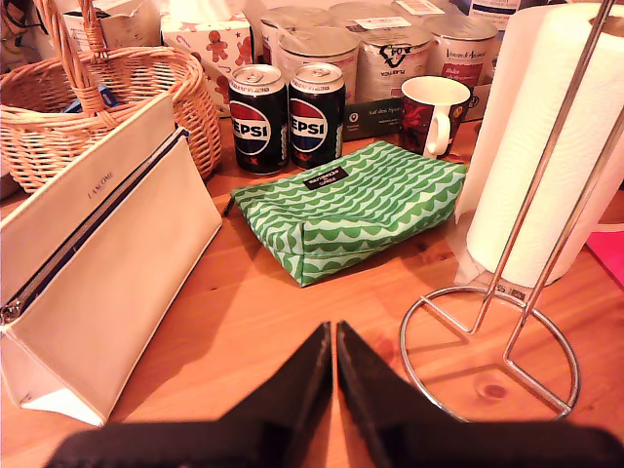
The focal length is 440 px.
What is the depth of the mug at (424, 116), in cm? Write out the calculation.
Real span ~ 6.9 cm
Endpoints: (401, 115), (462, 118)
Span in the image = sqrt((462 - 401)**2 + (118 - 115)**2) = 61 px
Distance = focal length * real span / span in the image = 440 * 6.9 / 61 = 49.8 cm
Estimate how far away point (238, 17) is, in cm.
57.1
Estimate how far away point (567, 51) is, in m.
0.258
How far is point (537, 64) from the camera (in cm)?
27.7
